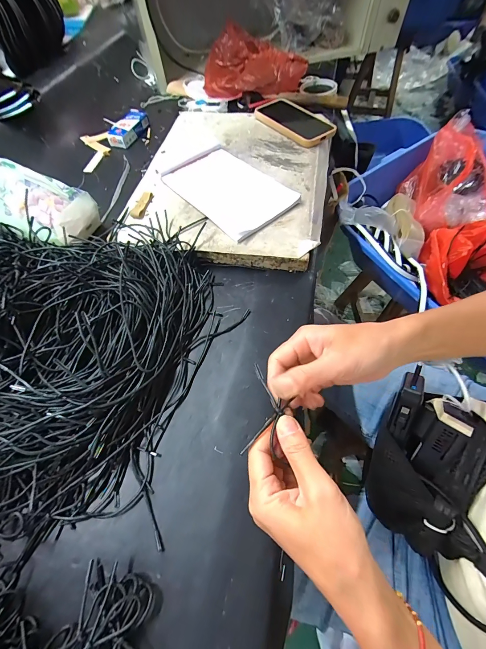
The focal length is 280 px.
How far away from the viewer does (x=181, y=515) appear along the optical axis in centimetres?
25.3

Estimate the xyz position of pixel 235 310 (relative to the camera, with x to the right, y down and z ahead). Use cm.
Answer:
(-1.0, -1.8, 36.5)

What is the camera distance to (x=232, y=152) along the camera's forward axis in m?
0.51

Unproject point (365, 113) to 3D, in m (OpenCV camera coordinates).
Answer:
(0.665, -1.149, 1.513)

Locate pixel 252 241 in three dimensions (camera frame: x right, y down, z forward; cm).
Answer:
(1.4, -11.8, 39.3)

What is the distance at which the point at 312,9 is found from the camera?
28.83 inches

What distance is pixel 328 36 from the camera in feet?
2.54

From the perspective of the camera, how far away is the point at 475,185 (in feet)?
2.11

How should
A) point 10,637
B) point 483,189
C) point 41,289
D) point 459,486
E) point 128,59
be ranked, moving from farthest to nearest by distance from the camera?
point 128,59, point 483,189, point 41,289, point 459,486, point 10,637

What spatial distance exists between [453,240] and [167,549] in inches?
26.42

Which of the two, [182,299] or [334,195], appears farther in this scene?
[334,195]

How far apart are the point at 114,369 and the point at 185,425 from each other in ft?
0.32

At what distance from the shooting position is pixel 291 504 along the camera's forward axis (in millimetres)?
187

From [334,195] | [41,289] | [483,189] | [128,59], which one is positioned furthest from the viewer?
[128,59]

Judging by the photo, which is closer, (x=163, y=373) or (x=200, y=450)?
(x=200, y=450)

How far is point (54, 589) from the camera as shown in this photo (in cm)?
23.4

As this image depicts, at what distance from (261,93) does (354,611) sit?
84.0cm

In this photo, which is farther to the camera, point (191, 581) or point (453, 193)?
point (453, 193)

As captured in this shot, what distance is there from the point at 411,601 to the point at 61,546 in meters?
0.35

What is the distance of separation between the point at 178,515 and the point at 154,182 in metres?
0.48

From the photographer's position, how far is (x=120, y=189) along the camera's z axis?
0.52m

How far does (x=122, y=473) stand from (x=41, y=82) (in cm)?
87.2

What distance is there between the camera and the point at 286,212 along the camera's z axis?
41.4cm
